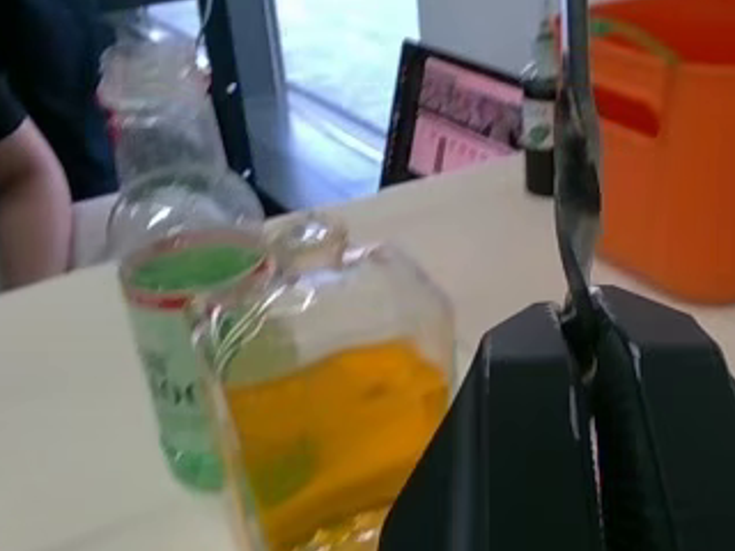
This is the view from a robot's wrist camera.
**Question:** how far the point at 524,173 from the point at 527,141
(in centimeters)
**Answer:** The distance of the point at 524,173 from the point at 527,141 is about 3.3cm.

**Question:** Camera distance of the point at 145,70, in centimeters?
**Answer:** The camera's distance to the point at 145,70 comes out to 35.7cm.

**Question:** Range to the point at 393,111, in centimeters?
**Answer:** Looking through the camera, the point at 393,111 is about 123.2cm away.

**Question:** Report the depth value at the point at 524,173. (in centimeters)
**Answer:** The point at 524,173 appears at a camera distance of 69.9cm.

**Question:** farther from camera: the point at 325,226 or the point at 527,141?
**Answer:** Comparing the point at 527,141 and the point at 325,226, the more distant object is the point at 527,141.

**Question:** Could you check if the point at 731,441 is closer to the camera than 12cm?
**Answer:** yes

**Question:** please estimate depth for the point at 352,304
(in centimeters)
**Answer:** The depth of the point at 352,304 is 33.0cm.

